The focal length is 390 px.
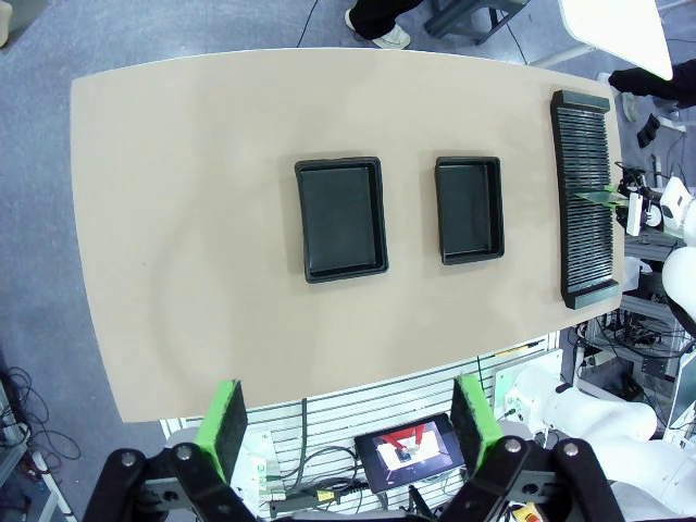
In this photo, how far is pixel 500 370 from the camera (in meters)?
0.949

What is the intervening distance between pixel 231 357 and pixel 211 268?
0.153 meters

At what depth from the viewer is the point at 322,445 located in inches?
33.42

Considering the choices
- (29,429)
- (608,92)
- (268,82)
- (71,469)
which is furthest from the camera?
(71,469)

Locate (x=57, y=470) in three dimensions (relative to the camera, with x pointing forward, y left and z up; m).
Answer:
(1.333, 1.417, -0.994)

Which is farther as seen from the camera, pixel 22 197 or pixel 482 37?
pixel 482 37

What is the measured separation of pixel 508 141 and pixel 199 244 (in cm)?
60.3

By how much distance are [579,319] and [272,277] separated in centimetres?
73.1

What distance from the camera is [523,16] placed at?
167.8cm

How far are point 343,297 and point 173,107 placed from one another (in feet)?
1.377

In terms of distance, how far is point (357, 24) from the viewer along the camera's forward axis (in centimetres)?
130.9

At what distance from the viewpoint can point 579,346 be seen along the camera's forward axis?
79.61 inches

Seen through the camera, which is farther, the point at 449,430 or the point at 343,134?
the point at 449,430

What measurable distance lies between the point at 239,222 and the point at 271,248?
65mm

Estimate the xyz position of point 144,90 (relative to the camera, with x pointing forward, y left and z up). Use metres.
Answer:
(0.517, 0.322, 0.276)

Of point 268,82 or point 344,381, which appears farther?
point 344,381

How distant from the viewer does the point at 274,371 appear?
2.127ft

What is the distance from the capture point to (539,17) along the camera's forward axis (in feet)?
5.604

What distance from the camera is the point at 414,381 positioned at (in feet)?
2.907

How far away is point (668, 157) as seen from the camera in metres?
2.129

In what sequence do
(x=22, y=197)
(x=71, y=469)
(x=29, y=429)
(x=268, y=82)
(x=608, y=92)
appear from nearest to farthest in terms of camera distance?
(x=268, y=82)
(x=608, y=92)
(x=22, y=197)
(x=29, y=429)
(x=71, y=469)

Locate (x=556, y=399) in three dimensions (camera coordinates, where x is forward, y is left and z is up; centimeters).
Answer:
(83.2, -51.1, -32.8)

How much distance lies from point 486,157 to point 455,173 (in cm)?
8.0
